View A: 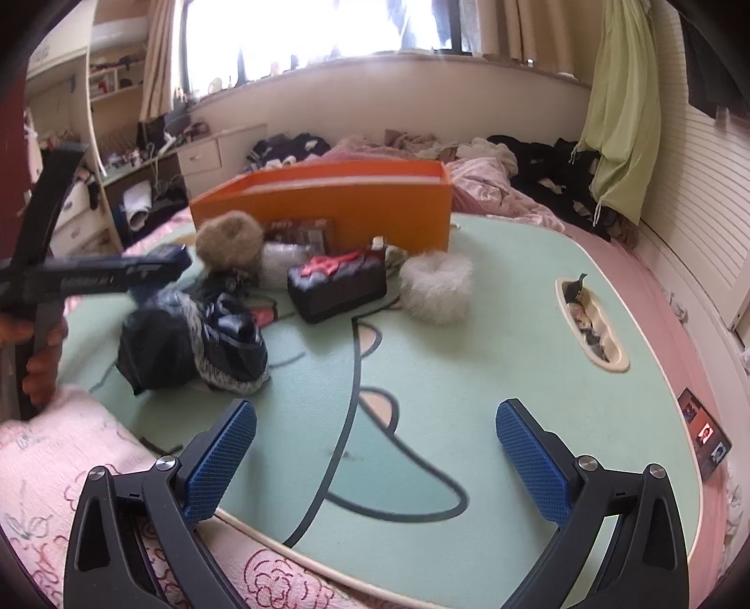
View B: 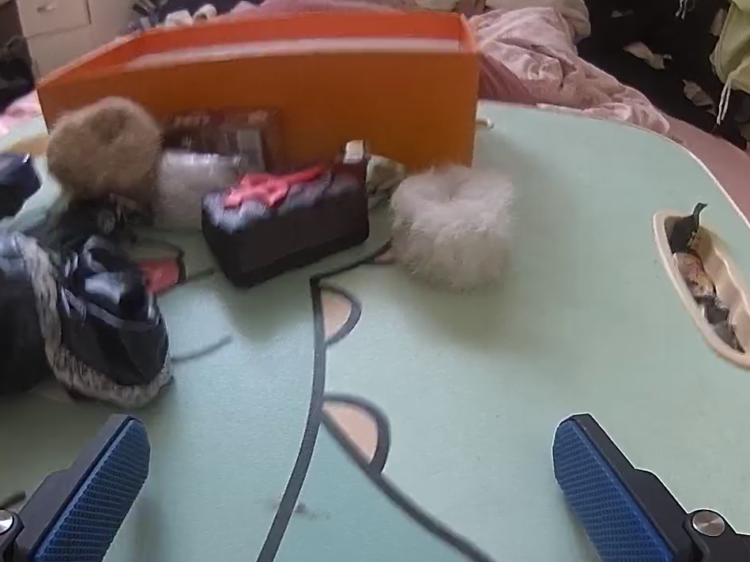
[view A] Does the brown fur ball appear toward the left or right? left
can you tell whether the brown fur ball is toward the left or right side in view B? left
